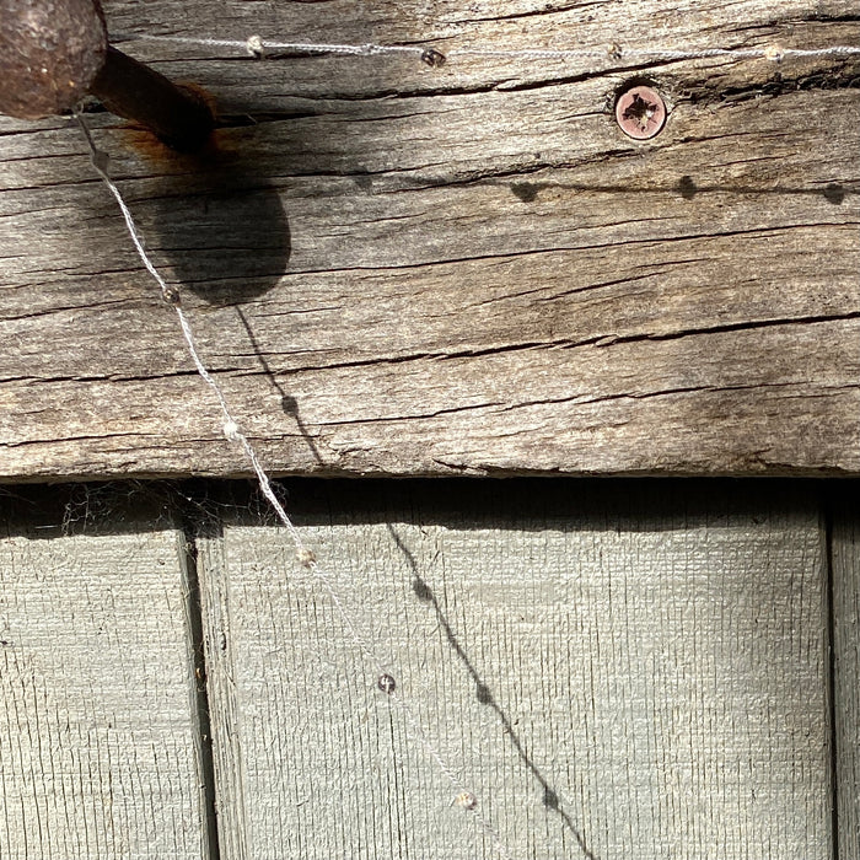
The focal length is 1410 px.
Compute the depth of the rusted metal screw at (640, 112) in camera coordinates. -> Its depth is about 8.6 inches.
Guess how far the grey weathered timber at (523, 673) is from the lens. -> Estimated at 9.6 inches.
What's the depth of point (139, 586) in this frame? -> Looks like 9.8 inches.
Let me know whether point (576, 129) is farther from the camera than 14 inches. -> no
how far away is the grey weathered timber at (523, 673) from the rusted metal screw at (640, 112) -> The distance is about 3.8 inches.
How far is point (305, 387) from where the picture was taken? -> I'd estimate 8.9 inches.
